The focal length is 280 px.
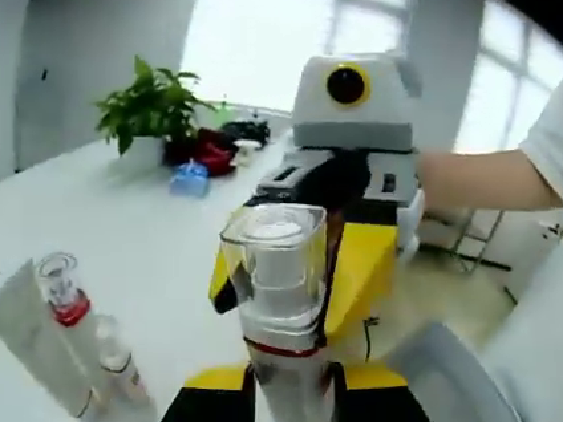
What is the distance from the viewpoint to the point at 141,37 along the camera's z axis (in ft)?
6.08

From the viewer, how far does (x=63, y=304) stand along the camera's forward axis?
0.554 ft

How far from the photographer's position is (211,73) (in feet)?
6.57

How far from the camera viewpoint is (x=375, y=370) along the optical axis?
86mm

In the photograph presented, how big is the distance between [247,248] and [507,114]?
114.32 inches

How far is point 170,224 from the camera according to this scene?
0.58m

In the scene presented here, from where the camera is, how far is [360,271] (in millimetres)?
87

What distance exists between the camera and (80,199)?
619mm

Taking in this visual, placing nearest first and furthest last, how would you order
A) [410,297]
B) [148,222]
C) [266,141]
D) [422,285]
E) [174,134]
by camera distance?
[148,222]
[174,134]
[266,141]
[410,297]
[422,285]

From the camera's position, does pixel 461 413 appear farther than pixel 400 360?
No

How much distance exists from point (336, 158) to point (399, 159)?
0.126ft

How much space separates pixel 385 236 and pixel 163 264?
43.6cm

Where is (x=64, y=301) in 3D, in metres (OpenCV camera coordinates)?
(-0.179, 0.068, 0.170)

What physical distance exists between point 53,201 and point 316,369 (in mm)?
818

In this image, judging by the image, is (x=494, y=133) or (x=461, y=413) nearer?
(x=461, y=413)

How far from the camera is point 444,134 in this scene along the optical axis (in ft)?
6.63

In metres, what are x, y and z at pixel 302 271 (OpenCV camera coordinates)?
(0.005, 0.016, 0.073)

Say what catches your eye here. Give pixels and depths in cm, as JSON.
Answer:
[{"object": "potted plant", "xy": [148, 110], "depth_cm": 72.4}]
